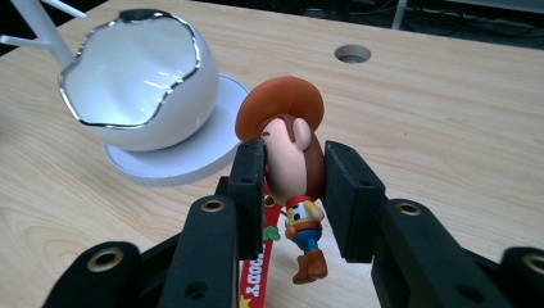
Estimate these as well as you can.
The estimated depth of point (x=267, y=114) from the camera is 124 mm.
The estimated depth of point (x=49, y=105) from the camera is 368 mm.
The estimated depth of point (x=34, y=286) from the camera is 216 mm.
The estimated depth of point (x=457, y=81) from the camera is 331 mm.
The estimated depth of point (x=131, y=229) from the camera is 241 mm.
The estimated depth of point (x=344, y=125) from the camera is 300 mm.
